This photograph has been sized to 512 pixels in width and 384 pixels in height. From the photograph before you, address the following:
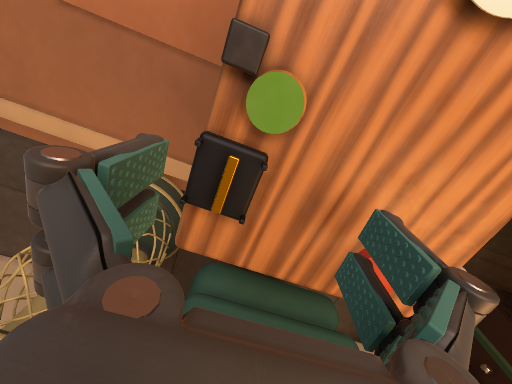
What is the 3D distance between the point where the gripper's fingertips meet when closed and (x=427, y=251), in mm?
76

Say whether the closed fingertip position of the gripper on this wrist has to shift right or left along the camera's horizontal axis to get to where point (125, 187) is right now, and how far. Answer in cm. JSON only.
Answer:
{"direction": "left", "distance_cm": 5.1}

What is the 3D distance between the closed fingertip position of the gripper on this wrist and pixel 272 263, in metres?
0.396

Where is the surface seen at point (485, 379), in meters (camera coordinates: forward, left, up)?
(1.186, -1.181, -0.965)

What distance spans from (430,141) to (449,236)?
0.210 meters

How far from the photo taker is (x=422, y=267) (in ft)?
0.283

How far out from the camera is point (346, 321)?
179.9 cm

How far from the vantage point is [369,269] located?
0.403ft

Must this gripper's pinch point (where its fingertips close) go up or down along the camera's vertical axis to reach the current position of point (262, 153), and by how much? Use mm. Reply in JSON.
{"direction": "up", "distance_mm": 77}

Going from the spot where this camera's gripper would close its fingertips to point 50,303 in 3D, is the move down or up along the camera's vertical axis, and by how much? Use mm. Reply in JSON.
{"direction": "down", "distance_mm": 19}

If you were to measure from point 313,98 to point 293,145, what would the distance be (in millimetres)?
77

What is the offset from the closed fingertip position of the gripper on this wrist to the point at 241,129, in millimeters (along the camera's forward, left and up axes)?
(248, 27, 115)

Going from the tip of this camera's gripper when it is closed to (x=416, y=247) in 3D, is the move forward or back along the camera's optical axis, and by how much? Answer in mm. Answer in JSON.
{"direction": "back", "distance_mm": 35}

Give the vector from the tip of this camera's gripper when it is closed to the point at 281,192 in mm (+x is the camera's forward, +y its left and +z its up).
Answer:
(295, -44, 12)

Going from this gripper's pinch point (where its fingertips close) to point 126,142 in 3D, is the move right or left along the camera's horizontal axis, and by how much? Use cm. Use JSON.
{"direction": "left", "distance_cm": 5.5}

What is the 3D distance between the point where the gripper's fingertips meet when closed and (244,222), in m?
0.289

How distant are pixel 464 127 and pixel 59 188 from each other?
1.631ft

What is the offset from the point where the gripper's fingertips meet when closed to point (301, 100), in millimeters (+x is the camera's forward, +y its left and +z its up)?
(208, -64, 147)

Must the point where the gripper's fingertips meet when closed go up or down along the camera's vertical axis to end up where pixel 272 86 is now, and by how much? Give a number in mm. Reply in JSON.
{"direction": "up", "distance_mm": 164}

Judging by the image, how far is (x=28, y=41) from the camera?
3.386ft
